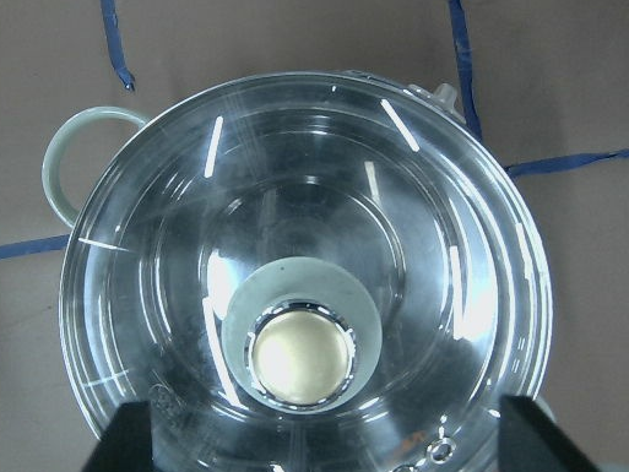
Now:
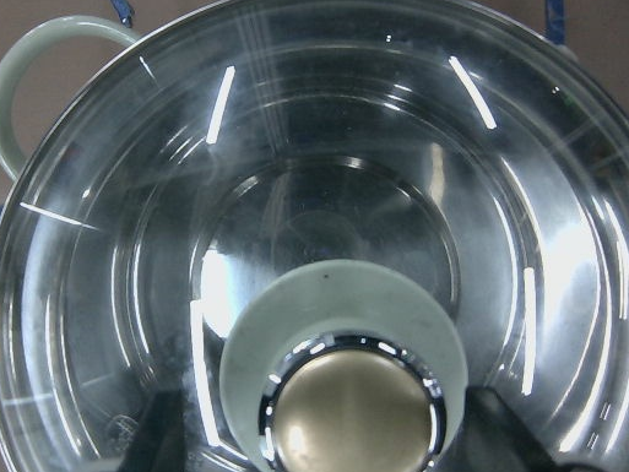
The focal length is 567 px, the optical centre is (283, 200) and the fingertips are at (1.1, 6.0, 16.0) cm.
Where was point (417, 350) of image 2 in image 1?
[342, 309]
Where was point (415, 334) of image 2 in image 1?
[341, 299]
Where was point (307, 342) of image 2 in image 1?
[270, 308]
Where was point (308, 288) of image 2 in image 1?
[271, 277]
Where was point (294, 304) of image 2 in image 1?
[263, 287]
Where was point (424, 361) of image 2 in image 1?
[345, 316]
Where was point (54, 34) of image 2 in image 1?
[85, 121]
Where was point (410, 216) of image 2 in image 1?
[360, 217]
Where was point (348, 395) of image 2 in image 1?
[299, 338]
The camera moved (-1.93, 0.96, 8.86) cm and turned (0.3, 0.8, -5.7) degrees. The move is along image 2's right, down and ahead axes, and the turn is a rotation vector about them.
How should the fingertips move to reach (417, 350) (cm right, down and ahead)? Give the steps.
Match in image 1: (342, 309)
Lens distortion: small
Corrected for the turn = (342, 309) rotated by (-0.3, -0.8, 5.7) degrees = (323, 317)
Parallax in x = 323 - 417 = -94 px
Pixels from centre = 323 - 283 = 40 px
Depth = (focal length * move right - pixels from centre * move ahead) / parallax = (567 * (-1.93) - 40 * 8.86) / (-94) = (-1094.31 - 354.4) / (-94) = -1448.71 / (-94) = 15.4 cm
Right of the camera = (x - centre x) * depth / focal length = (417 - 283) * 15.4 / 567 = 3.6 cm
Down from the camera = (y - centre y) * depth / focal length = (350 - 200) * 15.4 / 567 = 4.1 cm
Offset = (right, down, depth) - fingertips = (3.6, 4.1, 15.4) - (1.1, 6.0, 16.0) = (2.5, -1.9, -0.6) cm
Between the fingers? no
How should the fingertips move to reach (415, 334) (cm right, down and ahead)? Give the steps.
Match in image 1: (341, 299)
Lens distortion: small
Corrected for the turn = (341, 299) rotated by (-0.3, -0.8, 5.7) degrees = (323, 307)
Parallax in x = 323 - 415 = -92 px
Pixels from centre = 323 - 283 = 40 px
Depth = (focal length * move right - pixels from centre * move ahead) / parallax = (567 * (-1.93) - 40 * 8.86) / (-92) = (-1094.31 - 354.4) / (-92) = -1448.71 / (-92) = 15.7 cm
Right of the camera = (x - centre x) * depth / focal length = (415 - 283) * 15.7 / 567 = 3.7 cm
Down from the camera = (y - centre y) * depth / focal length = (334 - 200) * 15.7 / 567 = 3.7 cm
Offset = (right, down, depth) - fingertips = (3.7, 3.7, 15.7) - (1.1, 6.0, 16.0) = (2.6, -2.3, -0.3) cm
Between the fingers? no
